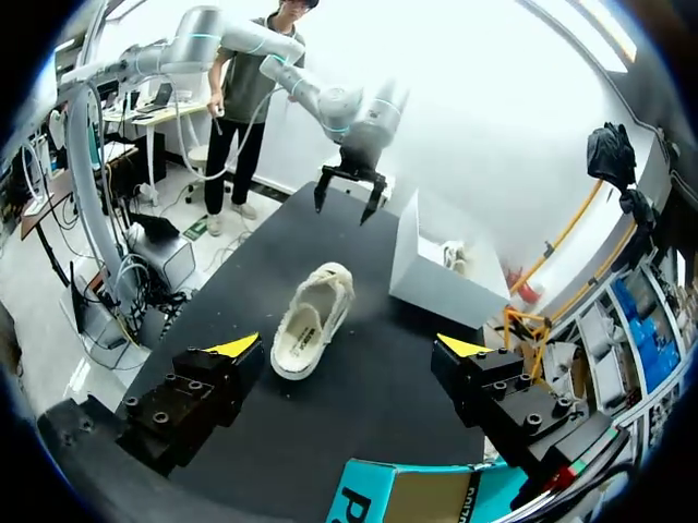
distance camera point (156, 238)
Write numbers in words.
=> Eight hundred eighty-six millimetres
At what distance from the camera does point (378, 255) appear? Write numbers in words.
=> Six hundred forty-four millimetres
Is point (240, 240) farther from the camera than point (221, 381), or is it the other way around?
=> Point (240, 240)
Let me check the distance from point (433, 163) to point (274, 269). Write numbers in words.
=> One thousand three hundred fifty-two millimetres
Find the depth of point (236, 95). Write numbers in words.
=> Eight hundred ninety-nine millimetres
what is distance between point (156, 238) and point (240, 240)
Write numbers in words.
=> Six hundred thirty-six millimetres
Point (433, 163) is it farther from camera than point (274, 269)? Return a boolean.
=> True
Let me check the distance from point (236, 95) to point (378, 255). Write numbers in words.
=> One thousand one hundred fifty-two millimetres
